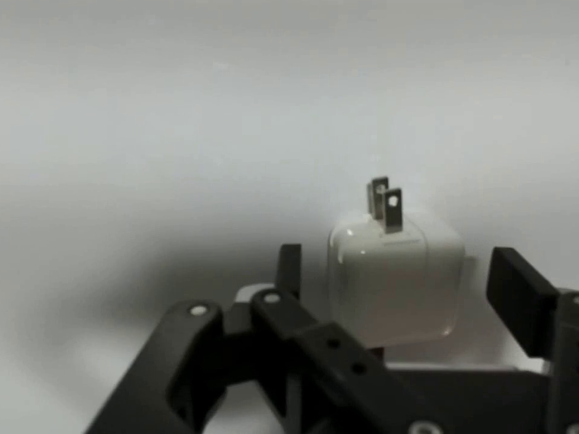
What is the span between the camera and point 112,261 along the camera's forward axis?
0.169 meters

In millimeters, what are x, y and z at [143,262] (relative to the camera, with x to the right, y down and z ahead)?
(-55, 17, 171)

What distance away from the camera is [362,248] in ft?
0.481

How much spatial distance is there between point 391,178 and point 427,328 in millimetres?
60

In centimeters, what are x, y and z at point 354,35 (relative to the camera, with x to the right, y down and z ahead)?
(2.3, -6.3, 15.3)

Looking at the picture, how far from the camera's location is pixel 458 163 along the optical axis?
178 mm

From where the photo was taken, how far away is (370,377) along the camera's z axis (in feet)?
0.272

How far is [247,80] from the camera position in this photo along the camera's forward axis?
0.153 metres

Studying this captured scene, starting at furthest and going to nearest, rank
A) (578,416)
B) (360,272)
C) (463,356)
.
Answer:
(463,356) → (360,272) → (578,416)

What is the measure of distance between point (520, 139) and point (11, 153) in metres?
0.188

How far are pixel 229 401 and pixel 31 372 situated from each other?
8.0 cm

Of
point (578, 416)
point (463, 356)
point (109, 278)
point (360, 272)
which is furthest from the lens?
point (463, 356)

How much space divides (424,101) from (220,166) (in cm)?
8.1

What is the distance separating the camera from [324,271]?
0.186 m

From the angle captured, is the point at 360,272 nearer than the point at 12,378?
Yes

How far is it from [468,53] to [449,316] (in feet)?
0.325

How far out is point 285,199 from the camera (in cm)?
17.2

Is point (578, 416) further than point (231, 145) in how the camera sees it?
No

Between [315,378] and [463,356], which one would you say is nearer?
[315,378]

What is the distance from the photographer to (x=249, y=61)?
0.150m

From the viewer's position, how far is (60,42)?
14.0 centimetres

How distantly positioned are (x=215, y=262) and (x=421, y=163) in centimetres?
9.1

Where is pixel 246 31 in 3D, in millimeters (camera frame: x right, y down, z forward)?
(-14, -61, 147)
